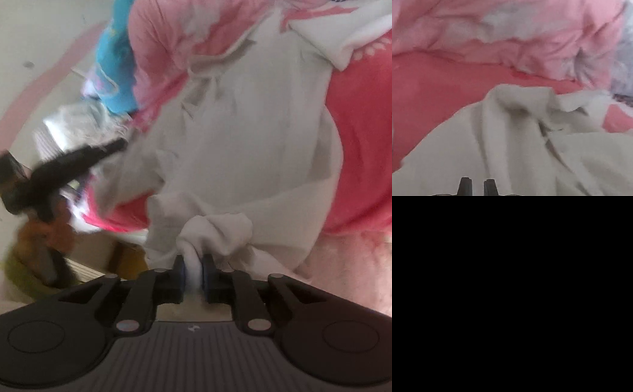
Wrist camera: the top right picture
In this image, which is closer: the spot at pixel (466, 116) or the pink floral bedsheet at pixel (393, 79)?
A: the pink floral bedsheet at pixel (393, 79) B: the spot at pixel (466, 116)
B
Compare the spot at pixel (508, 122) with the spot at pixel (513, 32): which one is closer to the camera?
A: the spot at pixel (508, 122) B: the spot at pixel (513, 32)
A
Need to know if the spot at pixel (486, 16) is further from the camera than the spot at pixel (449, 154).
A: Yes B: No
A
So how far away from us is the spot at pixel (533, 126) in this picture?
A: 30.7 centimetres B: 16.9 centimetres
A
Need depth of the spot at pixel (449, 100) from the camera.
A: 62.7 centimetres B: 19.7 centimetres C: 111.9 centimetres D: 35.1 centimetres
D
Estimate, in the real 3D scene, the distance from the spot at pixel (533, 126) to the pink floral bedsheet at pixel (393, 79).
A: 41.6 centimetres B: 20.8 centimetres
B
